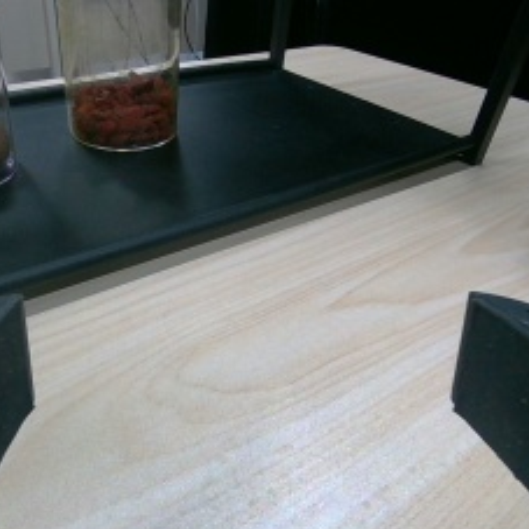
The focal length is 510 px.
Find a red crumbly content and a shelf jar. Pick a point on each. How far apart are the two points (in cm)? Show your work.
Red crumbly content: pixel (122, 110), depth ≈ 27.4 cm
Shelf jar: pixel (117, 33), depth ≈ 25.0 cm
Difference across the image ≈ 3.1 cm
Depth difference = 27.4 − 25.0 = 2.4 cm
Straight-line distance = √(difference across the image² + depth difference²) = √(3.1² + 2.4²) = 3.9 cm
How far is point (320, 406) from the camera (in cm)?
16.1
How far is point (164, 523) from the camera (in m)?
0.128
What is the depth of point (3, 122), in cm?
23.7
